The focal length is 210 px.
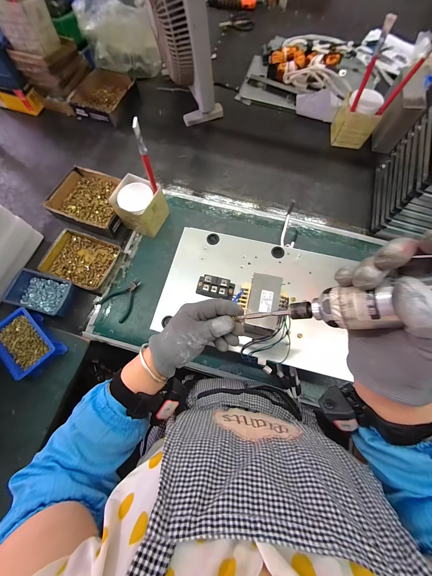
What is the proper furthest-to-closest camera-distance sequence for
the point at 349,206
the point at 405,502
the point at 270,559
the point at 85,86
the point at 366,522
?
the point at 85,86 > the point at 349,206 > the point at 405,502 > the point at 366,522 > the point at 270,559

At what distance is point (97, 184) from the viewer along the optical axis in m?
0.671

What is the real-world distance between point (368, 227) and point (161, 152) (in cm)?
73.8

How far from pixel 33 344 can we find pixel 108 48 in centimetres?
100.1

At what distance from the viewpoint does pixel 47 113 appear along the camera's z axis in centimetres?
81.8

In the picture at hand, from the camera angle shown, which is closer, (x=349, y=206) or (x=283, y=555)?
(x=283, y=555)

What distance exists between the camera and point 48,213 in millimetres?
669

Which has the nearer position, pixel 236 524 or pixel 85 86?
pixel 236 524

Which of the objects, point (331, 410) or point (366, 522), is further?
point (331, 410)

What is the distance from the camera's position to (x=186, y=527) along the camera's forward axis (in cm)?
17.0

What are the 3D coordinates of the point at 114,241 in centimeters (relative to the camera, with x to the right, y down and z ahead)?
(-30.4, -13.9, 63.7)

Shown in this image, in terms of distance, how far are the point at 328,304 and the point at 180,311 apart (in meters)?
0.187

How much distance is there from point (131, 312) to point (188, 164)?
545 millimetres

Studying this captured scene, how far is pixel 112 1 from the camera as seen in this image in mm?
682

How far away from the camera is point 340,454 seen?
0.821 ft

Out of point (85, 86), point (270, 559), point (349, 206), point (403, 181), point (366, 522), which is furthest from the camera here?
point (85, 86)

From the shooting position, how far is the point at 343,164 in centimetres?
75.3

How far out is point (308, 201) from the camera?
2.292ft

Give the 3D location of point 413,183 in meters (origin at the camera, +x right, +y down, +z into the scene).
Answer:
(0.477, -0.254, 0.517)

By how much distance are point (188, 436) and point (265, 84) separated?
1159mm

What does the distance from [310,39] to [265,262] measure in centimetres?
93.6

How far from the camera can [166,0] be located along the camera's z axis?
525 millimetres

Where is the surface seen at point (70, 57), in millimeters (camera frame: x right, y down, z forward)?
(-494, -782, 728)
